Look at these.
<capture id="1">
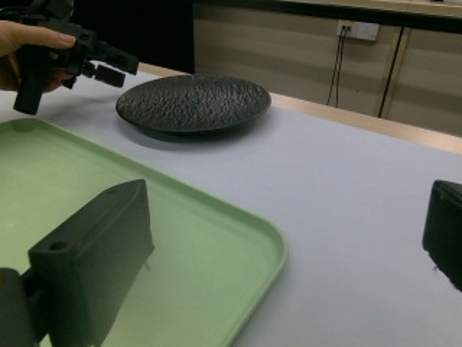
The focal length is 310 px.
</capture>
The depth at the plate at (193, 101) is 46.4cm.
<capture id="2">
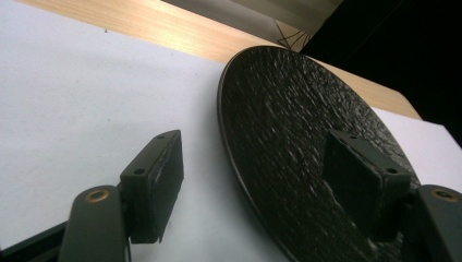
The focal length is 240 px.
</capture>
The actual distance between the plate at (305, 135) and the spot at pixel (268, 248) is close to 9.4cm.
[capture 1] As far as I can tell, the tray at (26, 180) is 31.6cm from the camera.
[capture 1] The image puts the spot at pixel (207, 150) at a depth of 36.7cm.
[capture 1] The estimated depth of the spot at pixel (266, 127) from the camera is 41.5cm.
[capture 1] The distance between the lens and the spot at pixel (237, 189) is 30.5cm.
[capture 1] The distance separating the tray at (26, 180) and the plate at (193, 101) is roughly 23.2cm.
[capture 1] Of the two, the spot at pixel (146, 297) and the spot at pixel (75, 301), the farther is the spot at pixel (146, 297).
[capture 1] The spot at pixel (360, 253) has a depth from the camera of 23.6cm.
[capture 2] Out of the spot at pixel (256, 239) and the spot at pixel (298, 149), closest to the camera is the spot at pixel (256, 239).
